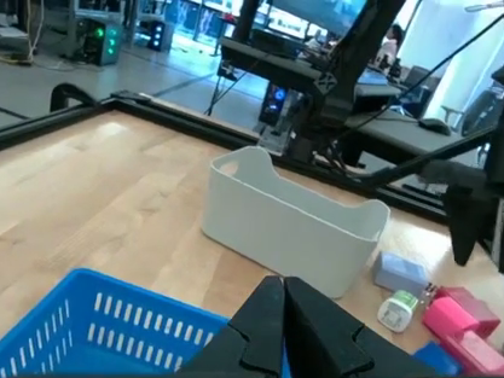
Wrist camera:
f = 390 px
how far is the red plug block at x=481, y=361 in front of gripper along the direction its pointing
Approximately 19.4cm

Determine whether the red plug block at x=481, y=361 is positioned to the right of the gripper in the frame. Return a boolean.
True

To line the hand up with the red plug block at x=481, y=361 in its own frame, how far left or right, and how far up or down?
Right by 20.6cm, down by 18.7cm

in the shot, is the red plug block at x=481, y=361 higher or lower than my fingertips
Lower

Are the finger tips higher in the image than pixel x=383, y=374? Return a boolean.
True

